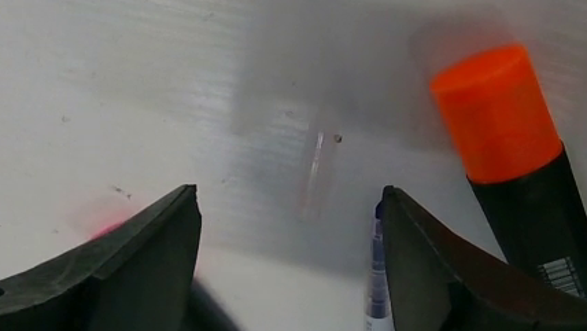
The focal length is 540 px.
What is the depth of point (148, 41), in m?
0.157
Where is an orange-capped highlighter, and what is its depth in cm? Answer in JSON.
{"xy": [487, 96], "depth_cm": 13.8}
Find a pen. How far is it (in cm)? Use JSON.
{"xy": [377, 319], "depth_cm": 19.5}
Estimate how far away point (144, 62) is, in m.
0.160
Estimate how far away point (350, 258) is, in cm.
18.6
